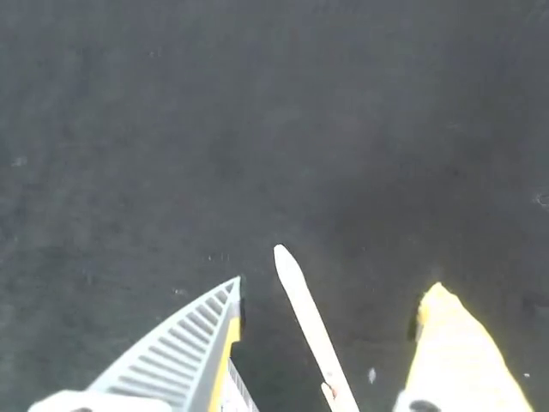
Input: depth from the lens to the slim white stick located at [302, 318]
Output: 0.220 m
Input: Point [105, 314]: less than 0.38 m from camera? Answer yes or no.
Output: Yes
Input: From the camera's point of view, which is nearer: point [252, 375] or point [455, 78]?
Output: Point [455, 78]
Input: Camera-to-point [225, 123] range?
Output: 0.184 m
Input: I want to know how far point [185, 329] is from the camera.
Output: 0.098 m
